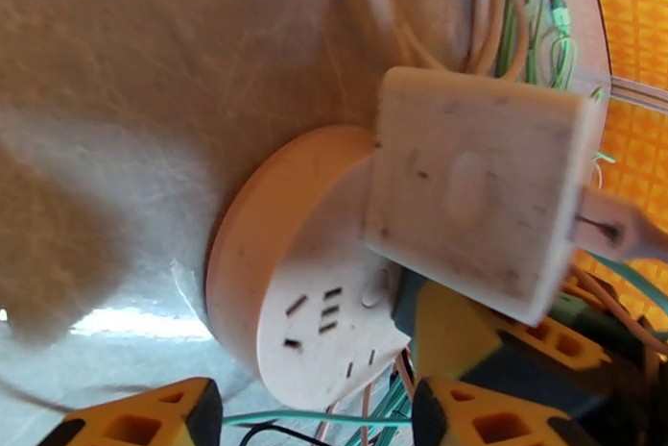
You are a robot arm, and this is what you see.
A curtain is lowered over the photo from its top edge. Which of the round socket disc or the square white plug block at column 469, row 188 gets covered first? the square white plug block
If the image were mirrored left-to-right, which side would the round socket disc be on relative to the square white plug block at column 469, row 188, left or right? right
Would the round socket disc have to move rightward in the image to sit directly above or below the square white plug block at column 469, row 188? yes
